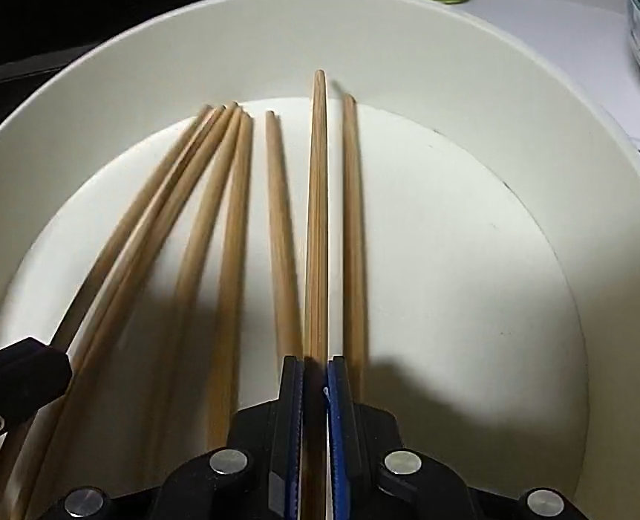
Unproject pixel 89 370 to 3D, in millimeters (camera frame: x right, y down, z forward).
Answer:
(-91, 44, 161)

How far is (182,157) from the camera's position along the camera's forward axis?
0.660ft

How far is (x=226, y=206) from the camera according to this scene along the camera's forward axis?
0.614ft

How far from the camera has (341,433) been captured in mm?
89

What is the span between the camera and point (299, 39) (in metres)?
0.178

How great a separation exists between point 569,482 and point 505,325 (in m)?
0.056

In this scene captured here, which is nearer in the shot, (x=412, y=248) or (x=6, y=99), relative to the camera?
(x=412, y=248)

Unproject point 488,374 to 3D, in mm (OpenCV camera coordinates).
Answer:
(53, 36, 135)

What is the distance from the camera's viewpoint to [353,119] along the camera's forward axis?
19.0 cm

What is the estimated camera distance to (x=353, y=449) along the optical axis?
82 mm

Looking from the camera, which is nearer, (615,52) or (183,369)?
(183,369)

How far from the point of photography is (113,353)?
0.165 meters

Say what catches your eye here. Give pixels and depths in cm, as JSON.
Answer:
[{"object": "white tabletop", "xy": [581, 41], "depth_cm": 22.5}]

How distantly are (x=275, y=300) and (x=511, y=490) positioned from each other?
0.335ft

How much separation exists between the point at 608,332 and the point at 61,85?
240mm

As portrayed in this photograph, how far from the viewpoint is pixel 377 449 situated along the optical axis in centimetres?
8.4

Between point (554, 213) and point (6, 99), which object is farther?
point (6, 99)

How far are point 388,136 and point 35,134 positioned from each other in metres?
0.167
